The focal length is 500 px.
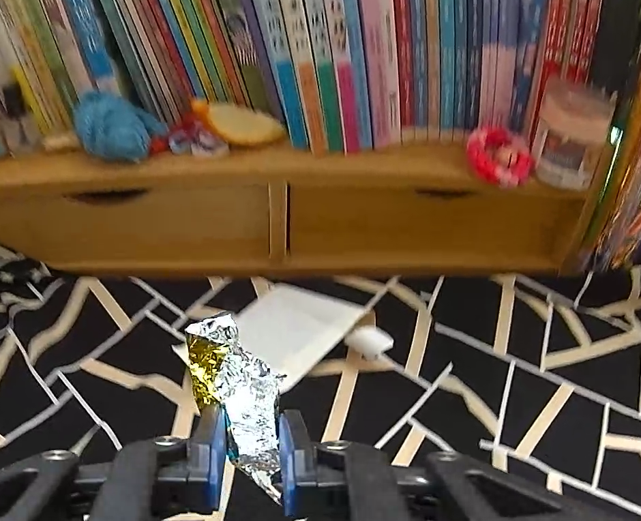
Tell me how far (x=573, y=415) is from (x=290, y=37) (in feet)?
0.974

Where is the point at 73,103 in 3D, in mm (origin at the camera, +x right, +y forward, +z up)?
(-181, 337, 122)

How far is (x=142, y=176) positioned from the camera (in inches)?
12.71

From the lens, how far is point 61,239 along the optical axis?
34.7cm

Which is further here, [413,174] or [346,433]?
[413,174]

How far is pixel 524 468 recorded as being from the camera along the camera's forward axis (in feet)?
0.856

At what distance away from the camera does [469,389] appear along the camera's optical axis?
0.990 ft

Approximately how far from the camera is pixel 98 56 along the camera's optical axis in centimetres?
32.4

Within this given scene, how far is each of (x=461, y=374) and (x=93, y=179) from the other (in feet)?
0.906

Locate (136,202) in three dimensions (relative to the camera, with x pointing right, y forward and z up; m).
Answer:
(-0.128, 0.338, 0.042)

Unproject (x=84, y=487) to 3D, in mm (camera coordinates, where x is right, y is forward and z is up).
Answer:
(-39, 73, -39)

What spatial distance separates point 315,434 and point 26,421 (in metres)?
0.175

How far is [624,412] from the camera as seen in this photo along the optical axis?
0.959ft

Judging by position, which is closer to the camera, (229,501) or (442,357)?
(229,501)

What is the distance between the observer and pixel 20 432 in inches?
9.92

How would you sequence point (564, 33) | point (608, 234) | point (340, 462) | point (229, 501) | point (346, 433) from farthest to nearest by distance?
1. point (608, 234)
2. point (564, 33)
3. point (346, 433)
4. point (229, 501)
5. point (340, 462)

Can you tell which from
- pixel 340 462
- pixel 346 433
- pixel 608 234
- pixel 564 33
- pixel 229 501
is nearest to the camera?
pixel 340 462

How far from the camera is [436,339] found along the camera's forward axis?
0.330 meters

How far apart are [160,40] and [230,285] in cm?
18.6

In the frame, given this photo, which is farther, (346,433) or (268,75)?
(268,75)

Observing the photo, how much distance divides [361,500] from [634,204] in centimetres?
35.8

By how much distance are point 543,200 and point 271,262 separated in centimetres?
21.2

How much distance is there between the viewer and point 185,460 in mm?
90
